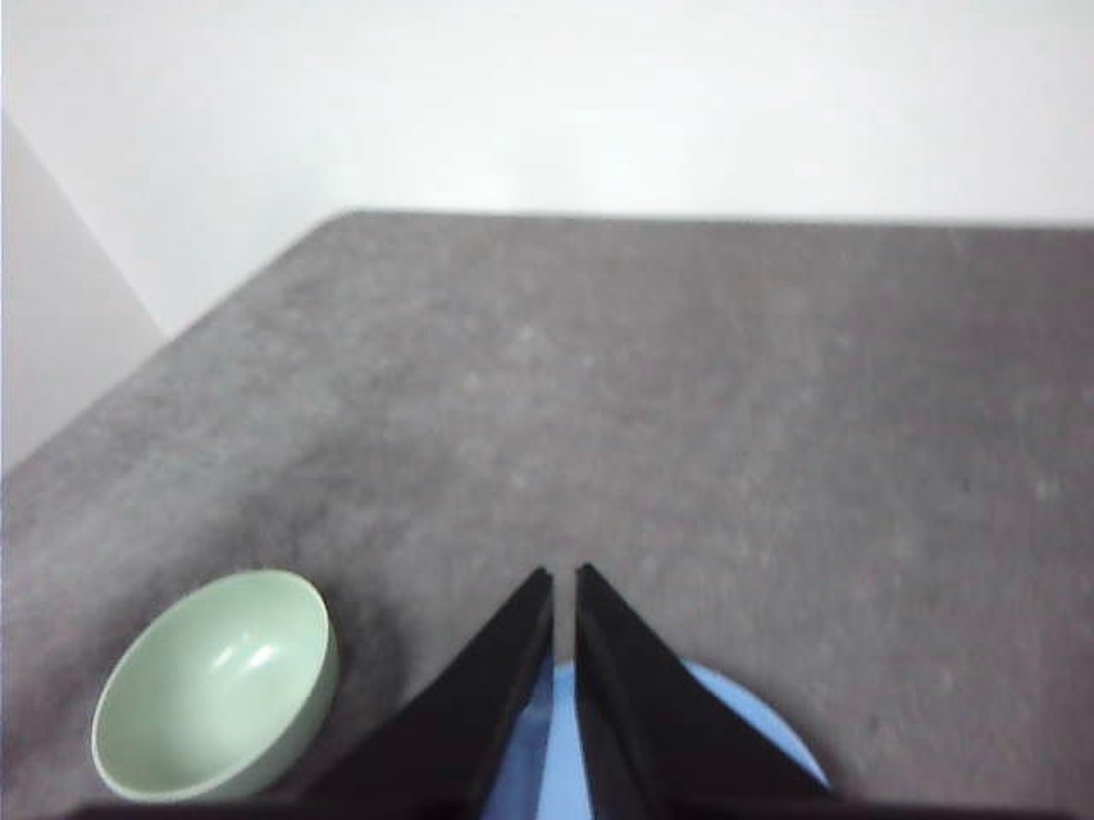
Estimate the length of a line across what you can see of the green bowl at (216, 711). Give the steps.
Real size: about 13.9 cm
Edge pixels: (99, 695), (335, 677)
Apparent size = sqrt((335 - 99)^2 + (695 - 677)^2) = 237 px
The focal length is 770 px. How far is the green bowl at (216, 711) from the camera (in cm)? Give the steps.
Depth = focal length * real size / apparent size = 770 * 13.9 / 237 = 45.2 cm
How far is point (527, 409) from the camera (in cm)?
65.8
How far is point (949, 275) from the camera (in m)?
0.640
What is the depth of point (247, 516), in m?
0.640
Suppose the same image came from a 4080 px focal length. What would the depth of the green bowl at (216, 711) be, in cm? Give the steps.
Depth = focal length * real size / apparent size = 4080 * 13.9 / 237 = 239.3 cm
